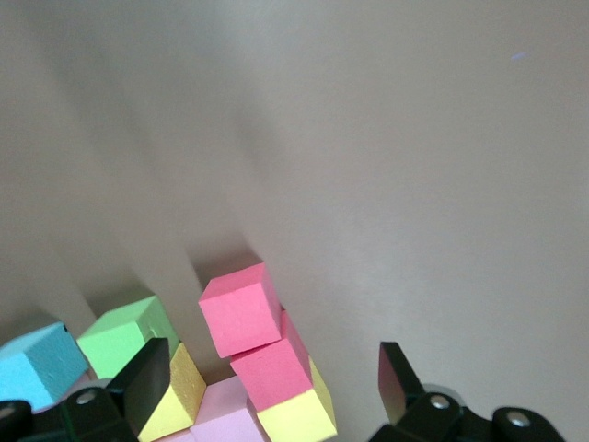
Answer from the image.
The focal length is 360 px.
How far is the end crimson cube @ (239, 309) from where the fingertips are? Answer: Approximately 15.2 cm.
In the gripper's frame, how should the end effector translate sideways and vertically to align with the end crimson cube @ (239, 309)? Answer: Left: 4.0 cm and down: 2.5 cm.
